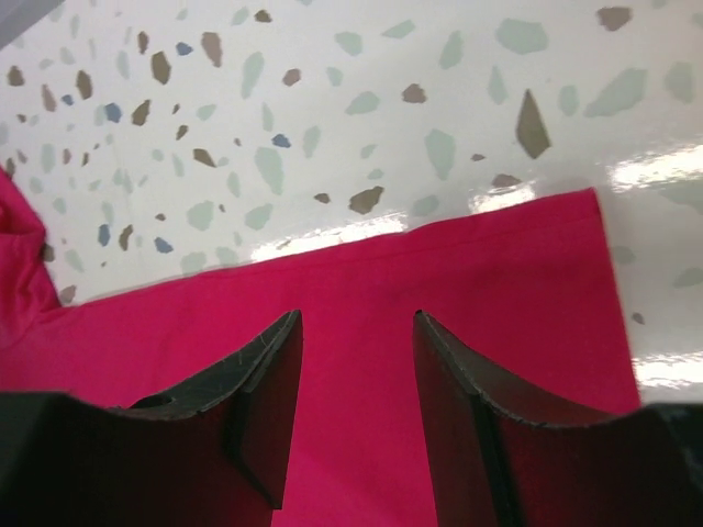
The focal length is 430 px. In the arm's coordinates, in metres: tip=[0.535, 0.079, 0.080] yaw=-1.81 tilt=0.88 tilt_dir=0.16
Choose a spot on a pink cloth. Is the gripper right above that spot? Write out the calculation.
Pink cloth: at (516, 279)
Where the gripper would land: (410, 299)
Offset right in the image ≈ 0.047 m
Offset up in the image ≈ 0.011 m
Image right, in the arm's axes = (cos(yaw), sin(yaw)) = (cos(-1.81), sin(-1.81)) = (-0.237, -0.972)
Image up, in the arm's axes = (-sin(yaw), cos(yaw)) = (0.972, -0.237)
Move = offset right * image right + offset up * image up = 0.047 * (-0.237, -0.972) + 0.011 * (0.972, -0.237) = (0.000, -0.048) m
New position = tip + move = (0.535, 0.079) + (0.000, -0.048) = (0.535, 0.031) m
Length of the move = sqrt(0.000^2 + (-0.048)^2) = 0.048 m
Lined up (within 0.02 m)? 0.048 >= 0.02, so no
